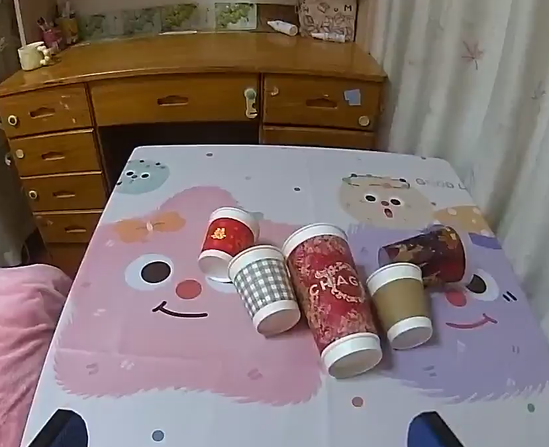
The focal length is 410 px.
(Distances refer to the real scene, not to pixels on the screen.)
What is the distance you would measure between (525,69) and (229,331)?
65.0 cm

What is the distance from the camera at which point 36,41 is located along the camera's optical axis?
1.287 m

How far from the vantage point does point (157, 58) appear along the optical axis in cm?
122.5

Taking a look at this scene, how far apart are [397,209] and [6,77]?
4.775ft

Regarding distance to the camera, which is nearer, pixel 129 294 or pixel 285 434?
pixel 285 434

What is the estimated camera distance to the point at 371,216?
2.292 ft

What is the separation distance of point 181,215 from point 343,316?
352 mm

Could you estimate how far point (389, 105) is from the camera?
1177 millimetres

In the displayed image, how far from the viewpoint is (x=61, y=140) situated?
1.238 meters

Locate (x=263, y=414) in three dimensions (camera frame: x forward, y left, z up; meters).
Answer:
(0.404, 0.011, -0.205)

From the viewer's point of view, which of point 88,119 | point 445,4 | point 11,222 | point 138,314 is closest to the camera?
point 138,314

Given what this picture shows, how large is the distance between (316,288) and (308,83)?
86.6 cm

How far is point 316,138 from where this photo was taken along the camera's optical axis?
127.8 centimetres

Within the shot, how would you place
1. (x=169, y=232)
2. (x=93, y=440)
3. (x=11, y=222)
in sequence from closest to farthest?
1. (x=93, y=440)
2. (x=169, y=232)
3. (x=11, y=222)

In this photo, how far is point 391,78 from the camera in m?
1.160

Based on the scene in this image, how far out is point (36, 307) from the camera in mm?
666

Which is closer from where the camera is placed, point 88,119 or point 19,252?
point 88,119

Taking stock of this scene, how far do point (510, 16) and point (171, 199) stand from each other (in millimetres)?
715

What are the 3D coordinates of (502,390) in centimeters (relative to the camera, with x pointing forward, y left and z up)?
(43.5, -30.2, -20.2)

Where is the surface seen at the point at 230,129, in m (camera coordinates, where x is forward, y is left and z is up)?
(1.268, 0.135, 0.300)

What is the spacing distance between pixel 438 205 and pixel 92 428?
27.30 inches

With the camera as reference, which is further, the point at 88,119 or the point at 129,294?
the point at 88,119

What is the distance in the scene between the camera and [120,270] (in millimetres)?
561
